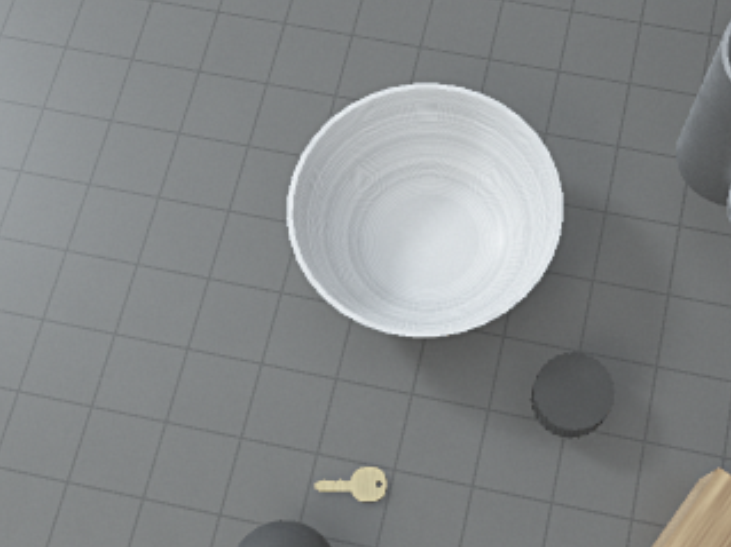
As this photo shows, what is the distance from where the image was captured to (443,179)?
568 mm

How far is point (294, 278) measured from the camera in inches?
22.06

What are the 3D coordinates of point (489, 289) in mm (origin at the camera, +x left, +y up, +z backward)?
(-73, -10, -531)

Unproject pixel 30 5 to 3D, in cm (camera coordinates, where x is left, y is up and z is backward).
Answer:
(21.9, 17.4, -65.2)

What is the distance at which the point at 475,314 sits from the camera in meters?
0.512

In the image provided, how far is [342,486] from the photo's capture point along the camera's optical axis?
50.8 centimetres

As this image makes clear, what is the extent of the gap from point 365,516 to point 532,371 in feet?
0.418

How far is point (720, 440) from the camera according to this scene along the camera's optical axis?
1.627 ft

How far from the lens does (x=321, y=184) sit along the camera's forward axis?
546 millimetres

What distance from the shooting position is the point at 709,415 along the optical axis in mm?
502

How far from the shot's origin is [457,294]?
0.540 metres
